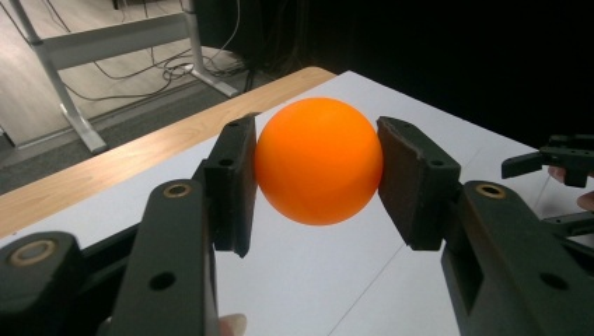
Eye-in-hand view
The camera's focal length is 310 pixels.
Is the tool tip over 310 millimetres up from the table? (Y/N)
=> N
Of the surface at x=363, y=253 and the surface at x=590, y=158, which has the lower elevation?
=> surface at x=363, y=253
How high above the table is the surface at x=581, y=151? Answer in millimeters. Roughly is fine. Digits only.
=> 97
